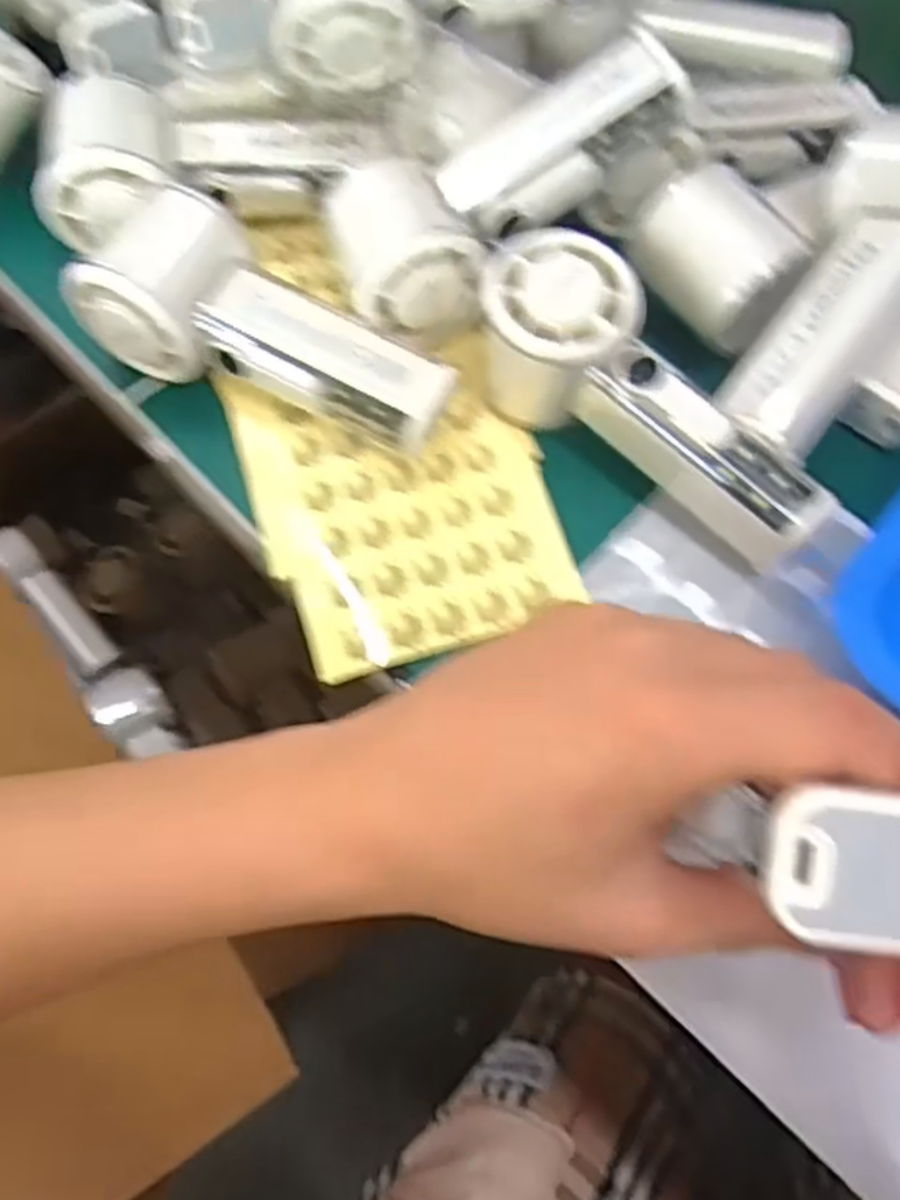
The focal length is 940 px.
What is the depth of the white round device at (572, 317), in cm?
37.5
